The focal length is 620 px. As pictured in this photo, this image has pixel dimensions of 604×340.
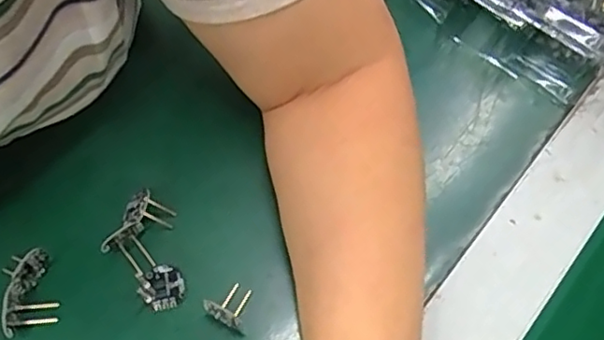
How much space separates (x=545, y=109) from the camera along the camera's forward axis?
0.384 meters

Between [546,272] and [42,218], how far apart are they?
0.281 m

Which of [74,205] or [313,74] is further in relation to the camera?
[74,205]

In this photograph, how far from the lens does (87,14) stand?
29.9 cm

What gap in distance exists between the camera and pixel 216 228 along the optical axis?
34.6cm

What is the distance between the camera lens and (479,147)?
37.0 cm

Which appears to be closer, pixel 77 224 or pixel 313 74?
pixel 313 74

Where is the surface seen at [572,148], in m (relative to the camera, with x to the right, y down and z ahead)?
(0.165, -0.013, 0.375)

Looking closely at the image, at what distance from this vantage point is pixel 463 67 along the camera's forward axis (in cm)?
40.0

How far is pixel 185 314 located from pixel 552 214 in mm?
212

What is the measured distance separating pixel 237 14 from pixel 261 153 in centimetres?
8.6

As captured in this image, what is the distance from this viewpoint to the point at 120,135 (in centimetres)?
35.9

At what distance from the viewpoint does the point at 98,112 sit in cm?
36.1

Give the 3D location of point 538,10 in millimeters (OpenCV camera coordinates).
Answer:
(145, -98, 378)

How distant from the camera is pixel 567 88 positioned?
15.04 inches

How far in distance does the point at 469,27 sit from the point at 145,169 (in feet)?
0.754

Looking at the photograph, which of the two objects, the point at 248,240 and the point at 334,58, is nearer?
the point at 334,58

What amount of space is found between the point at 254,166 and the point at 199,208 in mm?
39

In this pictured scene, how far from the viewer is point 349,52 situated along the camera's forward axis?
30.4cm

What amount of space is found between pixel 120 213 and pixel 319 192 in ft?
0.407

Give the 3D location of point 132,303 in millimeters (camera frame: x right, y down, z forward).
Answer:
(-90, 71, 328)
